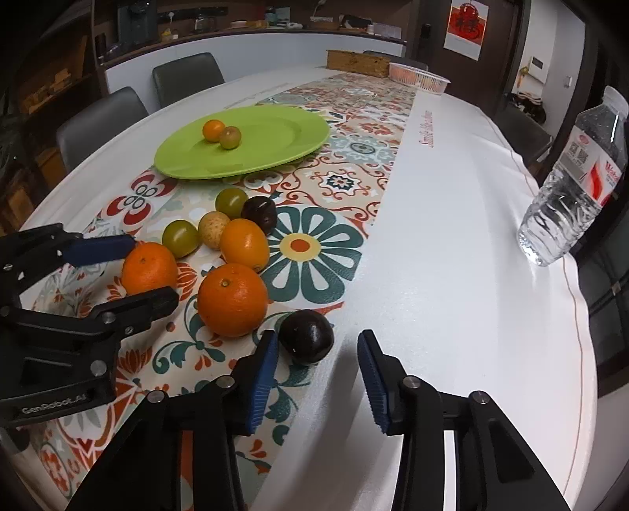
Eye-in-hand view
Q: Say the depth of the dark plum at 307,334. (Unit: cm)
A: 11.2 cm
Q: From where this photo was taken, how far away is the green plate at 274,130? (Unit: cm)
A: 27.7 cm
Q: whats closer to the camera the point at 426,416 or the point at 271,413
A: The point at 426,416
Q: Which is the more distant of the point at 508,150 and the point at 356,368?
A: The point at 508,150
Q: Say which is nearer to the lens: the point at 504,163 or the point at 262,430.
A: The point at 262,430
Q: Estimate the real-world distance between the dark plum at 307,334 and the point at 262,430. (Unit: cm)
A: 5.6 cm
Q: Estimate the distance between the camera and the point at 182,212. (Unit: cm)
A: 18.7 cm
